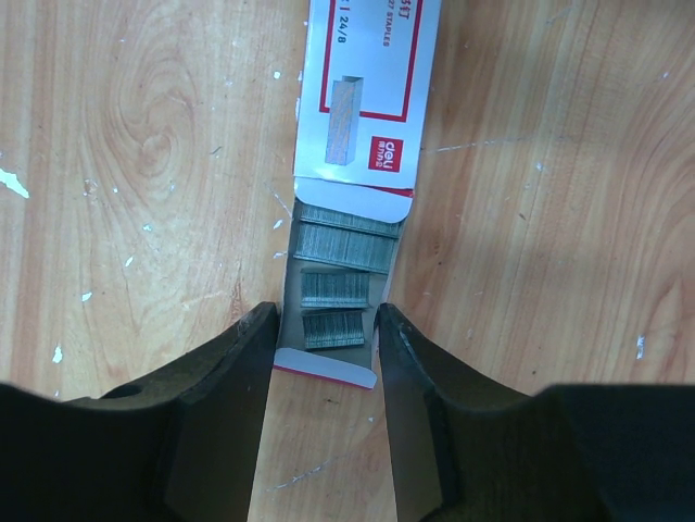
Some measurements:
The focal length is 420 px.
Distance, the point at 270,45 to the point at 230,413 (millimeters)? approx. 111 mm
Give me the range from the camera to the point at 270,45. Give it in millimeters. approx. 135 mm
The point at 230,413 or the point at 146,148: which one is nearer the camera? the point at 230,413
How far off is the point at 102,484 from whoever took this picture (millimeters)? approx. 49 mm
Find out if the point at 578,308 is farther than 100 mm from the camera yep
